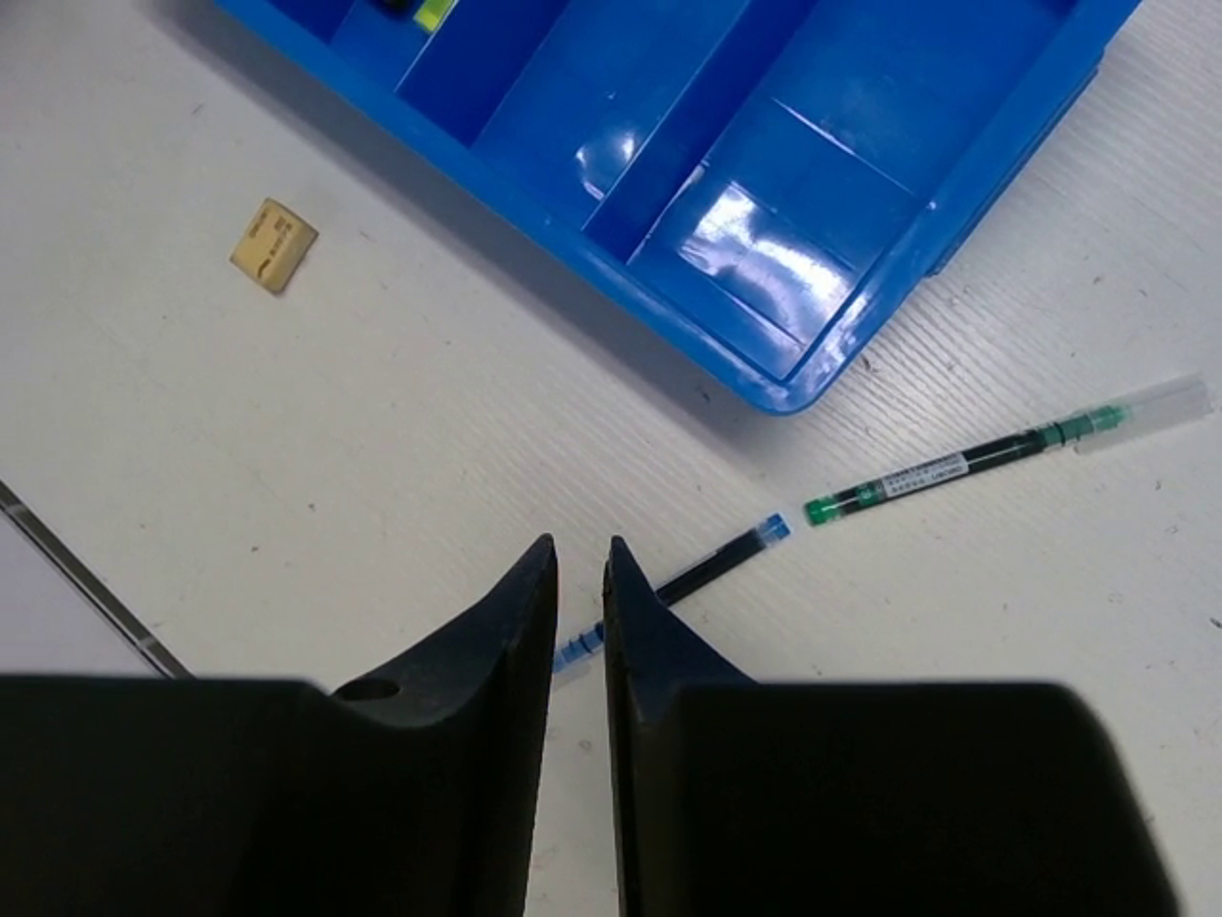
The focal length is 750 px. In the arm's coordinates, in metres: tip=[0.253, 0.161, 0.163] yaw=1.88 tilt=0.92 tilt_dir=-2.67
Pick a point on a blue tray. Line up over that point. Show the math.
Blue tray: pixel (753, 170)
Where the gripper would land: (672, 517)
Gap right in the image ≈ 0.032 m
Gap up in the image ≈ 0.133 m
Image right, in the arm's axes = (cos(yaw), sin(yaw)) = (cos(1.88), sin(1.88)) = (-0.304, 0.953)
Image up, in the arm's axes = (-sin(yaw), cos(yaw)) = (-0.953, -0.304)
Move = gap right × image right + gap up × image up = 0.032 × (-0.304, 0.953) + 0.133 × (-0.953, -0.304) = (-0.136, -0.010) m
Target = tip + move = (0.253, 0.161) + (-0.136, -0.010) = (0.117, 0.151) m
Length of the move = √((-0.136)² + (-0.010)²) = 0.136 m
Lined up before the move (within 0.02 m)? 0.136 ≥ 0.02, so no
